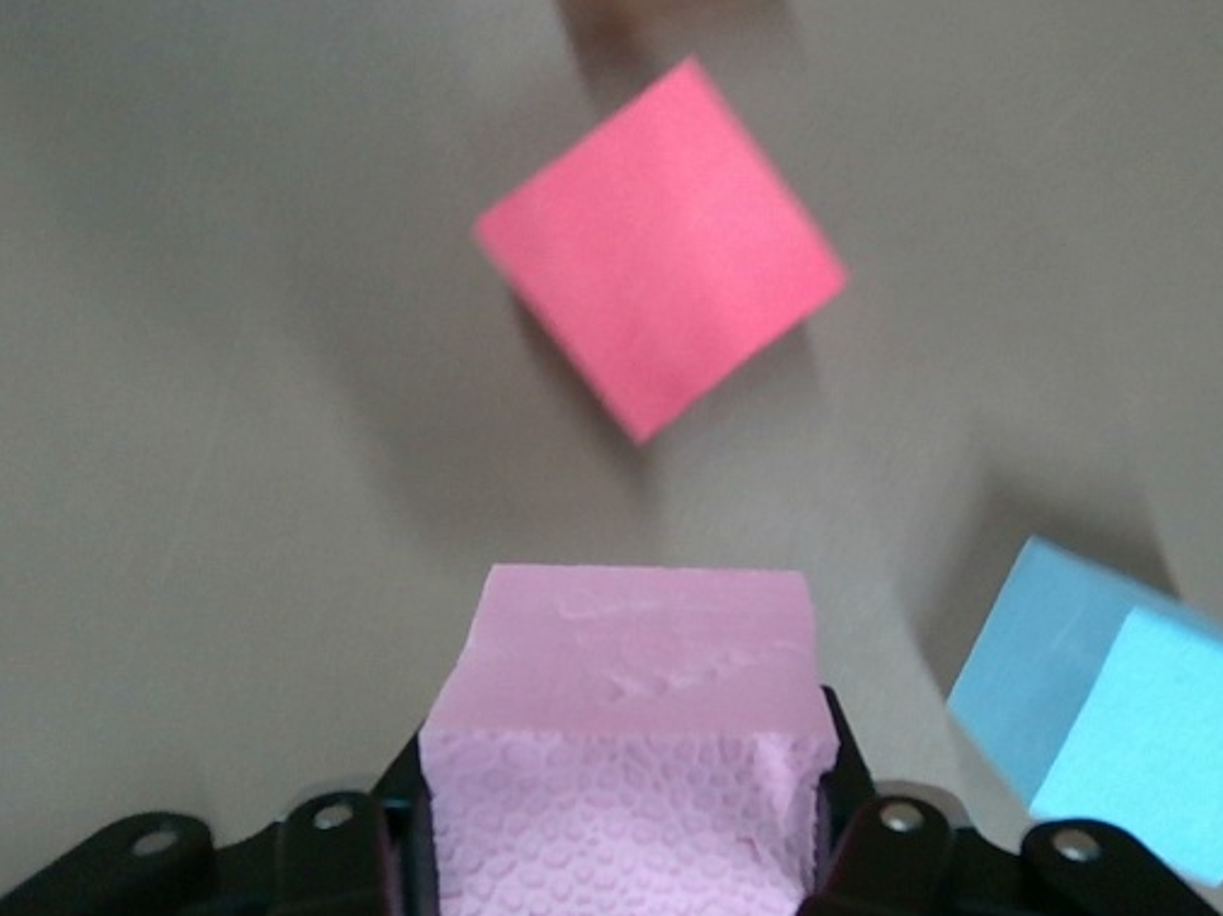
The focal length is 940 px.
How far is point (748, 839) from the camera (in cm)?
12.3
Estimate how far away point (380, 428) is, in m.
0.265
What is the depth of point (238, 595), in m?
0.268
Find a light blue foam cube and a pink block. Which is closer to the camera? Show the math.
Light blue foam cube: pixel (1117, 709), depth ≈ 23.3 cm
Pink block: pixel (661, 250), depth ≈ 20.7 cm
Compare the depths: 20.7 < 23.3
Closer: pink block
